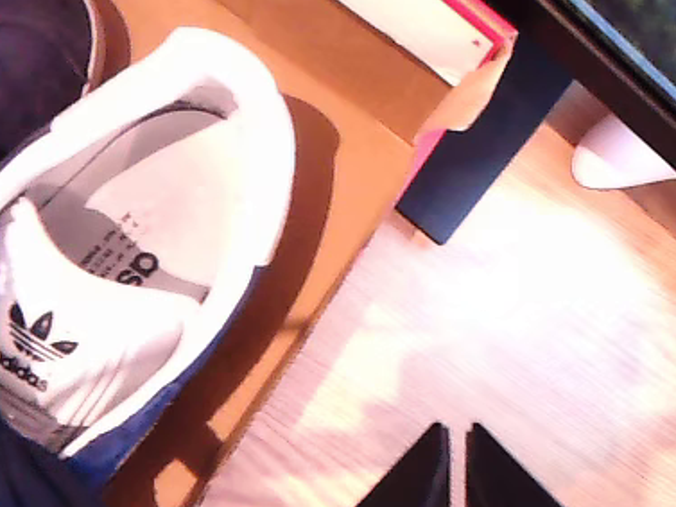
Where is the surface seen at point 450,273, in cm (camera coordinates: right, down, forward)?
(5.0, 0.9, 35.7)

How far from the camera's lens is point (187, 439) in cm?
31.3

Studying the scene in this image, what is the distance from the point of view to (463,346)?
0.350 meters

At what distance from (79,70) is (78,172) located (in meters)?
0.041

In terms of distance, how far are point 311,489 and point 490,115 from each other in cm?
18.4

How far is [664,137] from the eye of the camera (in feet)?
0.839

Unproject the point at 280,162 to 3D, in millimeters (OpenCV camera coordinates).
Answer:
(-18, -29, 260)

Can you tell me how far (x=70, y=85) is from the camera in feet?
0.950

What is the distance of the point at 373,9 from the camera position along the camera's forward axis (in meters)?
0.264

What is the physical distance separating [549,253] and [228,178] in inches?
6.37

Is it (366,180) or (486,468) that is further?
(366,180)

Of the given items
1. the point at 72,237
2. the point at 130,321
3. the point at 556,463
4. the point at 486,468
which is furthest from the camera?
the point at 556,463

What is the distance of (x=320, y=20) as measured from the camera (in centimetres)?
30.1

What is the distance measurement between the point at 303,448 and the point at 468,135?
15.6 centimetres

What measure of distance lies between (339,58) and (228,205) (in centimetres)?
7.9

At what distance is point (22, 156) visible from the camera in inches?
9.79

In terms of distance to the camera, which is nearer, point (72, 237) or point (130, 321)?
point (130, 321)

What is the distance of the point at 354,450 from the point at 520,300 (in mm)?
101

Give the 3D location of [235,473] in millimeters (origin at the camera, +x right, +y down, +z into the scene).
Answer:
(-39, 85, 320)

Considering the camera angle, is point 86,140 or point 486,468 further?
point 86,140

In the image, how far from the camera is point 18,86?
0.276 metres

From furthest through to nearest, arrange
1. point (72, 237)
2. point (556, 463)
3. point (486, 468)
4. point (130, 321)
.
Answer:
1. point (556, 463)
2. point (72, 237)
3. point (130, 321)
4. point (486, 468)

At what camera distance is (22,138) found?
0.271 m
